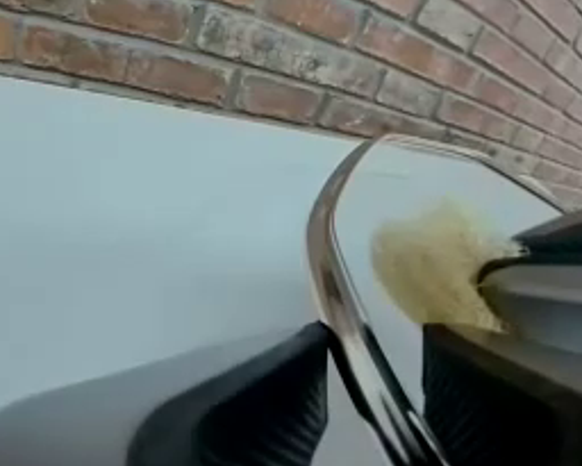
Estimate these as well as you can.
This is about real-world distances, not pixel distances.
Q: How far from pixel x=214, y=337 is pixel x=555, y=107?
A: It's about 30 inches.
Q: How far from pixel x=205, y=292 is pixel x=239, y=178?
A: It's about 4 inches.
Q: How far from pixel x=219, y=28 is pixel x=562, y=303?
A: It's about 15 inches.
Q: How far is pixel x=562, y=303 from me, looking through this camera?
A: It's roughly 3 inches from the lens.
